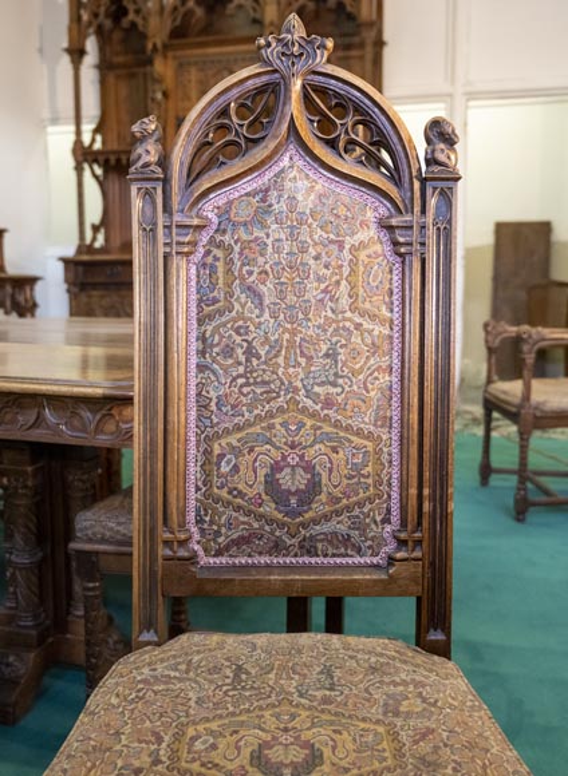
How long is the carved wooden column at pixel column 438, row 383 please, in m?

0.7m.

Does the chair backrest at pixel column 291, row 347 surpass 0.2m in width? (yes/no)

Yes.

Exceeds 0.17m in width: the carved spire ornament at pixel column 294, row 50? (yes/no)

No.

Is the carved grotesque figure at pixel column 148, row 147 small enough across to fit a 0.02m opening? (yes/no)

No.

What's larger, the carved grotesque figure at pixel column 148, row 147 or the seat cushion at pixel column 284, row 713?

The seat cushion.

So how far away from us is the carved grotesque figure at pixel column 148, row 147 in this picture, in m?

1.5m.

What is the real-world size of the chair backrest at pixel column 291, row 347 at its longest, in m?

0.8m.

